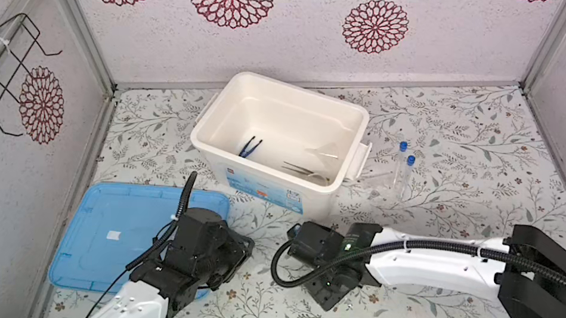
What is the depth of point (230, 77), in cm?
101.5
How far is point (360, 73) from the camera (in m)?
1.277
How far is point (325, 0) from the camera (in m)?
1.090
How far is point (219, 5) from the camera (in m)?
1.092
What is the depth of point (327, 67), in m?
1.249
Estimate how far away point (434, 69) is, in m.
1.264
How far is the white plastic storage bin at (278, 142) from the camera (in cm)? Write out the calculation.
Physical size: about 35.8 cm
Edges: (198, 114), (358, 171)
Apparent size = sqrt((358 - 198)^2 + (171 - 114)^2) = 170 px
Focal length: about 440 px
Distance = focal length * physical size / apparent size = 440 * 35.8 / 170 = 92.7 cm
